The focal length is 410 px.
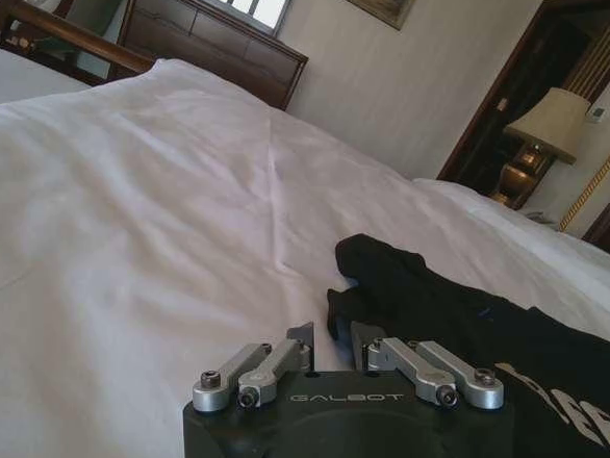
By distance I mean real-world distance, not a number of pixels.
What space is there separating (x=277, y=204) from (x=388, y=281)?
0.511 feet

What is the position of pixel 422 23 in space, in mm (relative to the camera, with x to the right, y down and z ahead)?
(926, -1625, 3261)

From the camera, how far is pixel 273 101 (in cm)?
290.0

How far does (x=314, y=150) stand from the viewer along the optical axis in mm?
941

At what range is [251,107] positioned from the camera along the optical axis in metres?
1.052

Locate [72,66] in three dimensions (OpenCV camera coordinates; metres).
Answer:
(-1.650, -1.156, 2.956)

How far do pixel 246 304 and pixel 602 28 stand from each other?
3327 millimetres

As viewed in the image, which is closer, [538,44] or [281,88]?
[281,88]

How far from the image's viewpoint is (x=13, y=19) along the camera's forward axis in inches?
50.78

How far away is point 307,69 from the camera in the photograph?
3.294 meters

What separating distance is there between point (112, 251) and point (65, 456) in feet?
0.449

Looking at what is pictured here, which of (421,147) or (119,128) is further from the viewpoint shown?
(421,147)

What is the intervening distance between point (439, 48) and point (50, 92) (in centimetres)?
309.2

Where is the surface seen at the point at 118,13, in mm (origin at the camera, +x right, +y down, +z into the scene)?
(-1245, -1441, 2784)

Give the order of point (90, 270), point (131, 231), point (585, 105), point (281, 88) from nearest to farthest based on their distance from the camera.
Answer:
1. point (90, 270)
2. point (131, 231)
3. point (585, 105)
4. point (281, 88)

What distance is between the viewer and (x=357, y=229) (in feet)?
1.801

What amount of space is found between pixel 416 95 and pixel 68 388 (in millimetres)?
3670

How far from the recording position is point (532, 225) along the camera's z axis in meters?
1.285

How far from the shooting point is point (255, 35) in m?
2.722

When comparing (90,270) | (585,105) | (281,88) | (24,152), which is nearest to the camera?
(90,270)

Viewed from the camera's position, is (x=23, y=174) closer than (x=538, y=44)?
Yes

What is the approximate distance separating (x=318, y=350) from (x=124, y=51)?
1.403 m

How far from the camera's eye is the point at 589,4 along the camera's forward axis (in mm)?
2780
